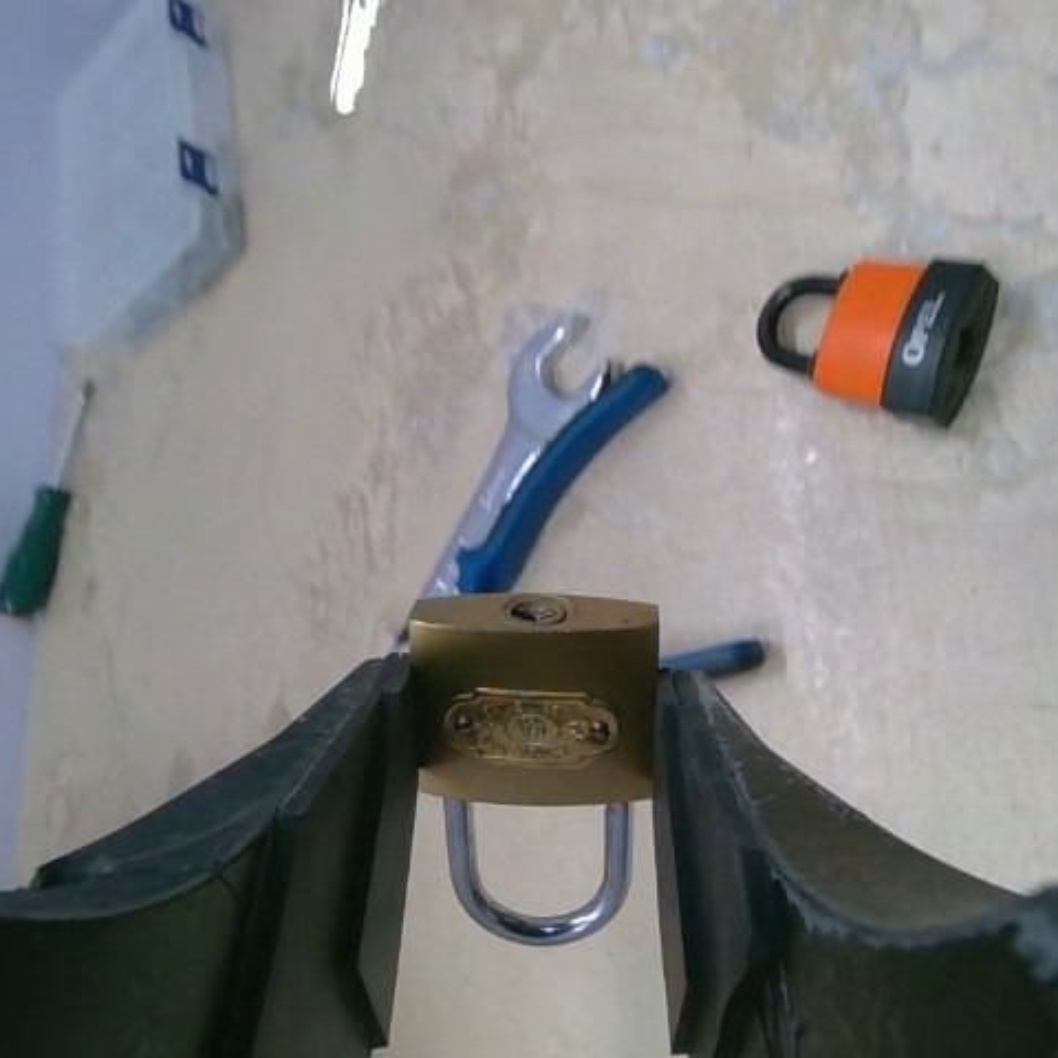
Q: If the robot picked up the small silver key and carried it over to the orange padlock, would it move up or down in the image? Return JSON.
A: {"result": "down"}
Q: How does the small silver key compare with the orange padlock in distance from the camera? Answer closer or farther. Return JSON.
A: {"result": "farther"}
Q: Going by the photo, to move the small silver key to where the orange padlock is, would you go right or left? Return JSON.
A: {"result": "right"}
Q: If the gripper fingers can only open to 2cm, is the orange padlock too wide to fit between them? Return JSON.
A: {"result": true}
